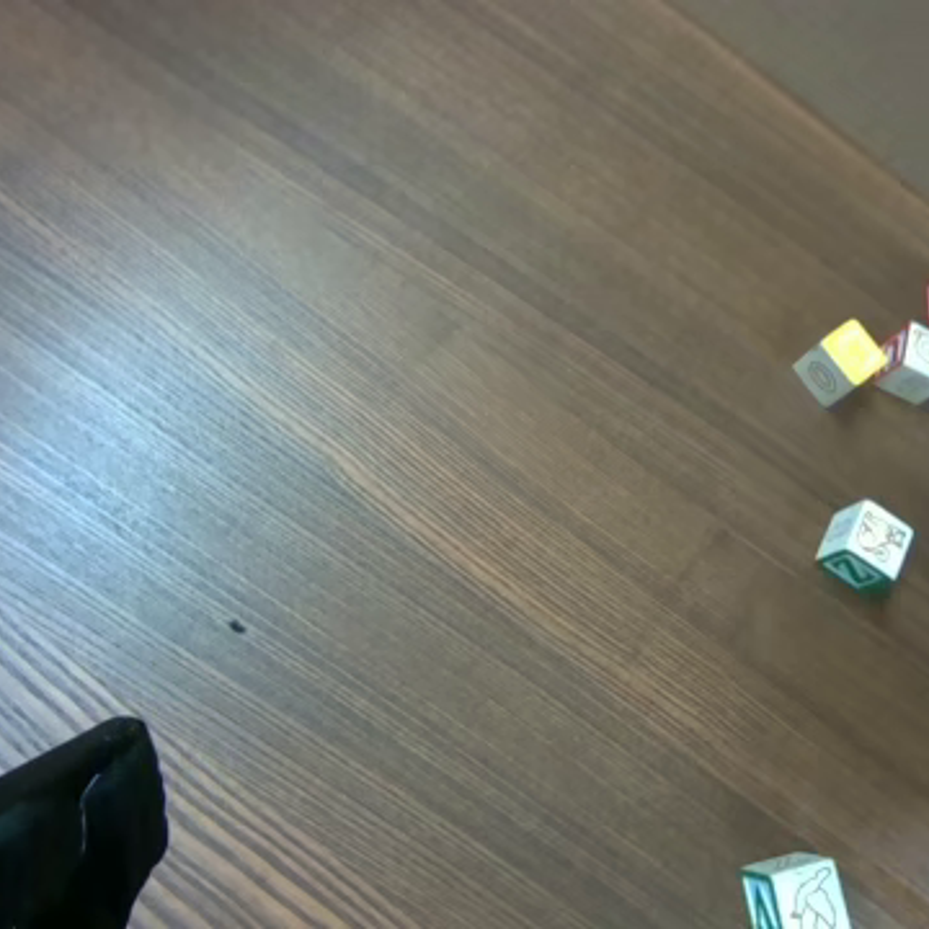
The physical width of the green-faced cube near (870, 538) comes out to 3.7 centimetres.
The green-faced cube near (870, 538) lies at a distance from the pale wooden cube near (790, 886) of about 16.2 centimetres.
